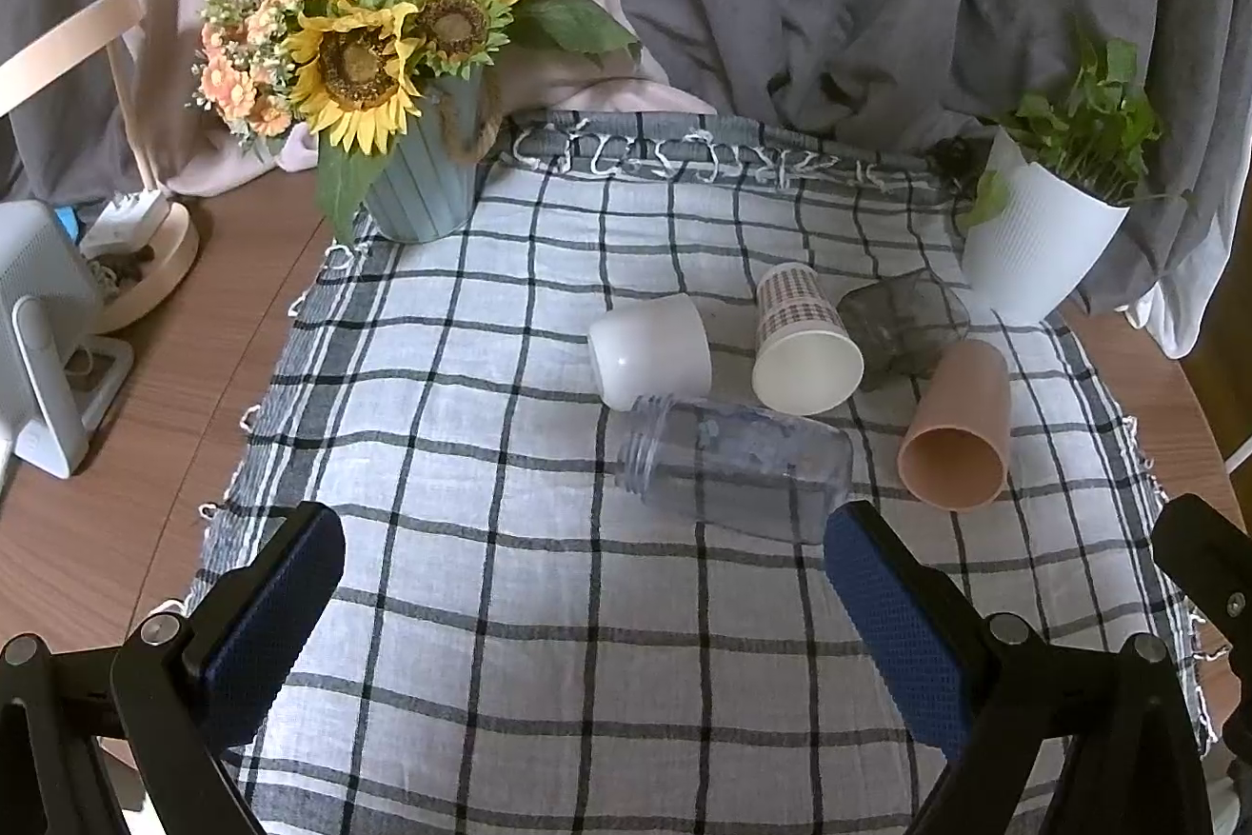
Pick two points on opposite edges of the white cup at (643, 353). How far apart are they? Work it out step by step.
Actual span ≈ 7.0 cm
Opposite edges: (592, 363), (708, 342)
Span in the image = √((708 - 592)² + (363 - 342)²) = 118 px
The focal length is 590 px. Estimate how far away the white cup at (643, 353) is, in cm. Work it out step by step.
Depth = focal length · actual span / span in the image = 590 · 7.0 / 118 = 35.0 cm
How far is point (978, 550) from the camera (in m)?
0.300
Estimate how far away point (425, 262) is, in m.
0.484
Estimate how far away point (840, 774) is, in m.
0.222
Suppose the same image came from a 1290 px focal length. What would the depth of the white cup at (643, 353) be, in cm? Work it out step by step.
Depth = focal length · actual span / span in the image = 1290 · 7.0 / 118 = 76.5 cm
